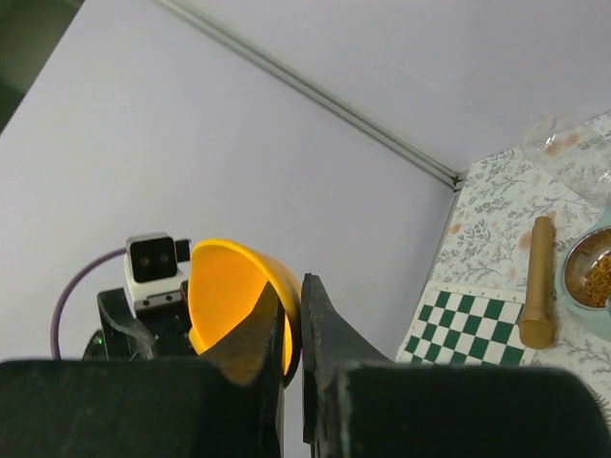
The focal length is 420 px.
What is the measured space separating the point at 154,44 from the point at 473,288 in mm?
832

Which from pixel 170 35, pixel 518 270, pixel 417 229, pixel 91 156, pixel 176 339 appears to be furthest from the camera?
pixel 417 229

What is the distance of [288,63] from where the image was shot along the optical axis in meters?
0.962

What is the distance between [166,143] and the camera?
2.872 ft

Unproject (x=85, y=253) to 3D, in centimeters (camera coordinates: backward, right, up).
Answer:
(-79.5, -42.4, -4.7)

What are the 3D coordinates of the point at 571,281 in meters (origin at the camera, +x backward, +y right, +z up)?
(-0.591, 0.375, -0.074)

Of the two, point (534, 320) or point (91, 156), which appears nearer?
point (534, 320)

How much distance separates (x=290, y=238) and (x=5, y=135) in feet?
1.946

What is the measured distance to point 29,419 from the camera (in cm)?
3.0

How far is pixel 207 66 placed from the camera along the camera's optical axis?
3.042 feet

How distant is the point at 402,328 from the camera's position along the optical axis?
978 mm

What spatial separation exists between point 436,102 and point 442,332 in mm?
478

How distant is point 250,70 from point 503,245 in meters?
0.661

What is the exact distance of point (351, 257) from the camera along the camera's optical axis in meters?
1.001

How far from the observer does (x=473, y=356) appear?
28.96 inches

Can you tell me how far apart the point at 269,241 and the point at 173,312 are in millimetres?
560

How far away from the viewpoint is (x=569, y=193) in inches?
28.56

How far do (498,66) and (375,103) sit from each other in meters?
0.292

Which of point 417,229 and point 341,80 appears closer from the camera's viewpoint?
point 341,80

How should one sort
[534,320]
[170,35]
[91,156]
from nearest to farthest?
1. [534,320]
2. [91,156]
3. [170,35]

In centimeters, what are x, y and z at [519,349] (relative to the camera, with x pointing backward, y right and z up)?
(-66.0, 33.7, -18.9)

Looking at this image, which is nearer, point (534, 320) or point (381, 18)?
point (534, 320)

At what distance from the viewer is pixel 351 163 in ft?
3.387
